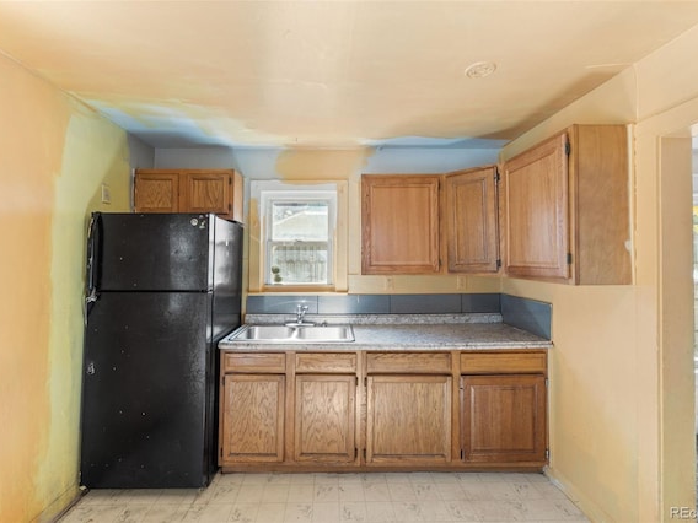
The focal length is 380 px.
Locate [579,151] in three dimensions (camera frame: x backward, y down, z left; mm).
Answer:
(-1815, -529, -1110)

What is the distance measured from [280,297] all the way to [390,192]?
1.22 meters

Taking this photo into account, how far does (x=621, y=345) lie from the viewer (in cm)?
185

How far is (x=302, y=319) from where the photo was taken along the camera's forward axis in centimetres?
305

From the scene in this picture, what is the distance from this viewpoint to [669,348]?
1.65 meters

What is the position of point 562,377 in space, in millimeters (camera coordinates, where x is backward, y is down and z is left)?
(-2335, 720, -1321)

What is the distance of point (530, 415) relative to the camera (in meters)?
2.43

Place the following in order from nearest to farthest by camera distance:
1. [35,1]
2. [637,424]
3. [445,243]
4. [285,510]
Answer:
1. [35,1]
2. [637,424]
3. [285,510]
4. [445,243]

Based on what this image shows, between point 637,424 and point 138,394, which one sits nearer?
point 637,424

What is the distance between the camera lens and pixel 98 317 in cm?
227

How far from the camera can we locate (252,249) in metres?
3.19

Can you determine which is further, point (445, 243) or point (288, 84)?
point (445, 243)

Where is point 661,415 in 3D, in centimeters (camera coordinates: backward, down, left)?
(-165, 68, -138)

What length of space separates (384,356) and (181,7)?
2.05 m

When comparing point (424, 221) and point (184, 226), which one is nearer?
point (184, 226)

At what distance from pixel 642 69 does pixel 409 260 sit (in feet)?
5.53

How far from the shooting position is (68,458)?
219cm

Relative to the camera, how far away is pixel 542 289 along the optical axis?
257 cm

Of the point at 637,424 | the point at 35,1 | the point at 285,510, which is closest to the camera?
the point at 35,1

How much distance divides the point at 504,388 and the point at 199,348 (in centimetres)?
192

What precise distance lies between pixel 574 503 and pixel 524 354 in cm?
85

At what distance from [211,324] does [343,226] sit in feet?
4.37

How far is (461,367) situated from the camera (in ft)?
7.99
